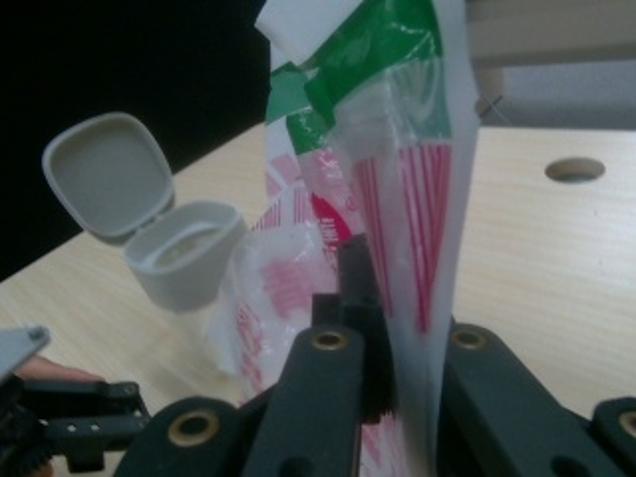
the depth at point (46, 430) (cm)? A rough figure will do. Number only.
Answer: 20
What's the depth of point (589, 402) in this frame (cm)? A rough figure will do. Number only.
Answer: 22
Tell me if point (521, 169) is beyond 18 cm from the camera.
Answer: yep
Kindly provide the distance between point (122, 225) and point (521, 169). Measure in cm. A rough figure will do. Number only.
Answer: 36
